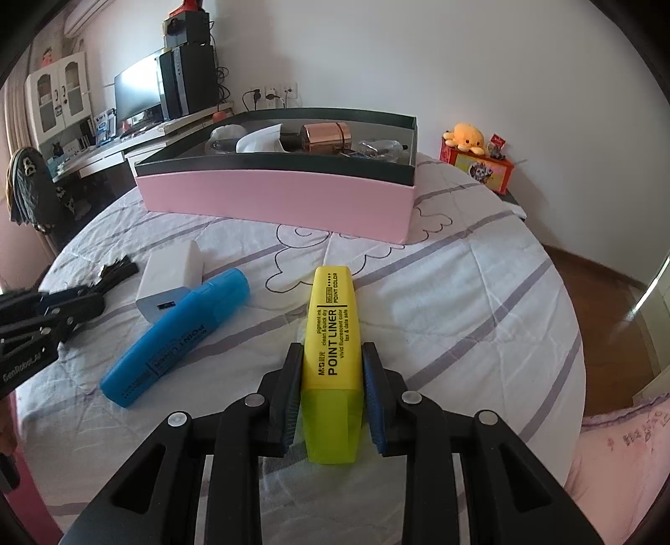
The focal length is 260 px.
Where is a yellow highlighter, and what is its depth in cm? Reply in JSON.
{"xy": [333, 331], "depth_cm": 11.0}
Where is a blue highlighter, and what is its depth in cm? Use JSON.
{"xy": [180, 331], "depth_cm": 11.2}
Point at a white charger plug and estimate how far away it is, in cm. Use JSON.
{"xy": [172, 277], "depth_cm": 13.1}
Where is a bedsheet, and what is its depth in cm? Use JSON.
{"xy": [461, 294], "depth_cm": 14.3}
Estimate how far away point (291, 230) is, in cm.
19.1
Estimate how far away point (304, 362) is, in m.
0.100
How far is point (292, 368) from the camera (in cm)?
9.1
